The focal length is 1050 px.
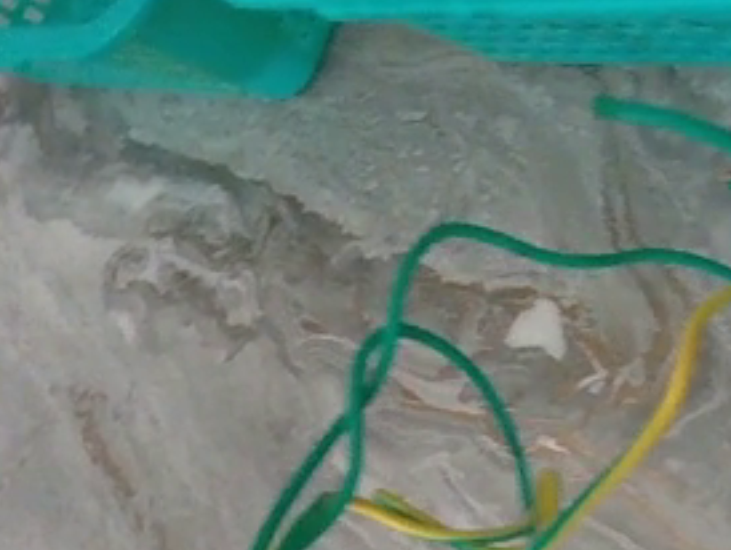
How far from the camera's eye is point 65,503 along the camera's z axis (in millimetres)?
436

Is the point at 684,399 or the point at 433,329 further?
the point at 433,329

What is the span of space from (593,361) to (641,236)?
41mm

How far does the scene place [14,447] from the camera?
47.0 centimetres

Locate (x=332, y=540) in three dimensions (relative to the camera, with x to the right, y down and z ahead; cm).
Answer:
(-1.1, 8.9, 34.4)

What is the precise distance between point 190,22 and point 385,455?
6.10 inches

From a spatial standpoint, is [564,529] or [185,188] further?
[185,188]

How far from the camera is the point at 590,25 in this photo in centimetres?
28.8

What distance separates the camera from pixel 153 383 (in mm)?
426

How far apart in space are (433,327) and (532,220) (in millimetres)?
48

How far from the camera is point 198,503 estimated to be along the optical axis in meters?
0.387

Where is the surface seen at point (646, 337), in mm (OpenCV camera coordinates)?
(82, 18, 299)

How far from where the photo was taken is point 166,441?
0.410 meters

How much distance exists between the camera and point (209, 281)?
0.425m

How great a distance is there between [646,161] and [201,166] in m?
0.207

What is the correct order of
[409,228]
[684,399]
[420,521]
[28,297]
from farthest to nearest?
[28,297], [409,228], [420,521], [684,399]

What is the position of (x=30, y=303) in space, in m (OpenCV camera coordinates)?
(-0.158, 0.014, 0.500)

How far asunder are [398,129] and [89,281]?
171 mm

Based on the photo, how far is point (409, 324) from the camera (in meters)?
0.354

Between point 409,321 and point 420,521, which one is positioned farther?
point 409,321

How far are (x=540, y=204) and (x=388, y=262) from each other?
6.1cm

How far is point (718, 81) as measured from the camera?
0.313m

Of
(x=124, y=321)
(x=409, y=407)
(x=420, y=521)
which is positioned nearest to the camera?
(x=420, y=521)
